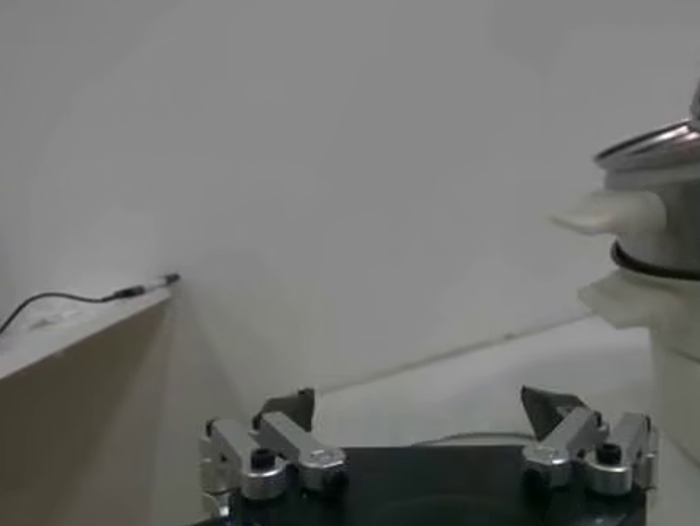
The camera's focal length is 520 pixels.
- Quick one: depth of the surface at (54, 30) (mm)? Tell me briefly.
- Roughly 696 mm from the viewpoint.
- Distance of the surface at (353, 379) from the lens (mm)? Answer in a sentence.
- The depth is 725 mm.
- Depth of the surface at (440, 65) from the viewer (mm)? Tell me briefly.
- Close to 639 mm.
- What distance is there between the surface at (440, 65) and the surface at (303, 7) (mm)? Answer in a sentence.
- That's roughly 182 mm.
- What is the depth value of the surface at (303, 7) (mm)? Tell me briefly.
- Roughly 649 mm from the viewpoint.
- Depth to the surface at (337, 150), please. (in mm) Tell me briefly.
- Roughly 674 mm.
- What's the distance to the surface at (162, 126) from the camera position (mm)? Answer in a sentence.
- It's roughly 700 mm from the lens.
